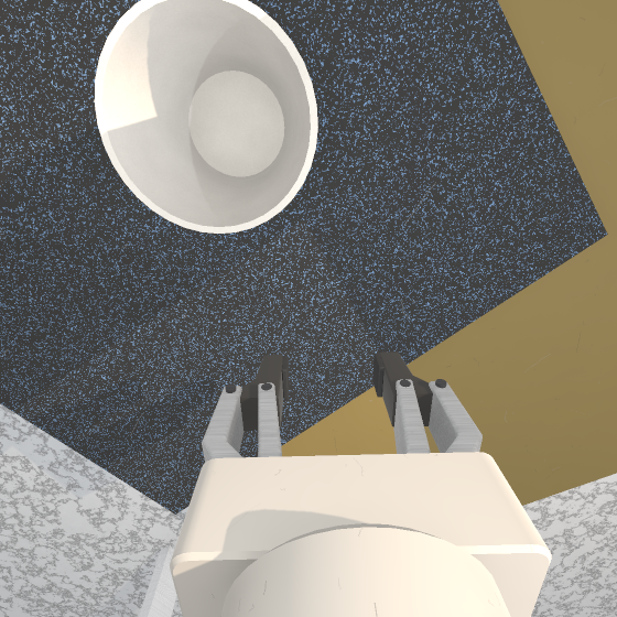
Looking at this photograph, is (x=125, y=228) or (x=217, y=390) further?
(x=217, y=390)

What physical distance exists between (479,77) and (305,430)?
282 millimetres

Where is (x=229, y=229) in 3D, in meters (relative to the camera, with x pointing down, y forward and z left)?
(-0.035, 0.164, 0.035)

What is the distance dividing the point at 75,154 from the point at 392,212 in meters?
0.199

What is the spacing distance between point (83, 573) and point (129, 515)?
0.508 metres

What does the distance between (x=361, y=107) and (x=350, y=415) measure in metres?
0.236

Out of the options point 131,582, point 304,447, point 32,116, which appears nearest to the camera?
point 32,116

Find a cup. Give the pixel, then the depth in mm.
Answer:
(206, 111), 209 mm

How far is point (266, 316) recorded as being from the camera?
272 mm

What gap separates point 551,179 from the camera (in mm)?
233

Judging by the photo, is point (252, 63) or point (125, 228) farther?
point (125, 228)

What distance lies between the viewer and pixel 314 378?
0.976ft

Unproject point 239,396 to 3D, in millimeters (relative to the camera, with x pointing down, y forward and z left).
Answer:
(36, 152, 29)

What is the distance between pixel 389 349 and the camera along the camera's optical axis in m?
0.287

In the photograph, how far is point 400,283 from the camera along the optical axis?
0.263 m

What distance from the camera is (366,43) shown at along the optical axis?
20.0cm

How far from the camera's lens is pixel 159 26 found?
0.142 m

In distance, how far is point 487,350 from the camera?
0.293m
